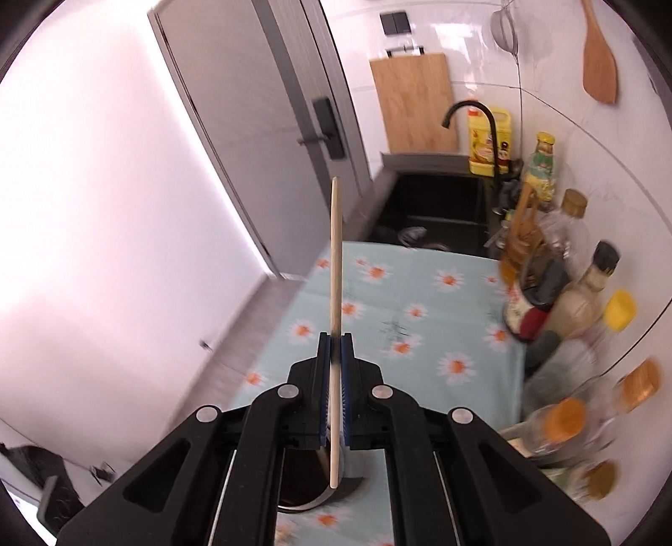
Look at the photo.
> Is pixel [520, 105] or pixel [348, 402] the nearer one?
pixel [348, 402]
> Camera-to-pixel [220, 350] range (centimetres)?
162.1
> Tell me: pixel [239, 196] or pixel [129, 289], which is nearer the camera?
pixel [129, 289]
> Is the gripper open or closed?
The gripper is closed around a thin wooden stick.
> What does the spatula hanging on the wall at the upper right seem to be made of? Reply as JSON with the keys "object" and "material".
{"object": "spatula", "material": "wood"}
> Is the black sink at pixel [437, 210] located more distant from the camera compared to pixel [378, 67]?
Yep
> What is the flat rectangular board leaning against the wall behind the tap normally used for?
Chopping food
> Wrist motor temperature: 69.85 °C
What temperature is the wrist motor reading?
The wrist motor is reading 69.85 °C.
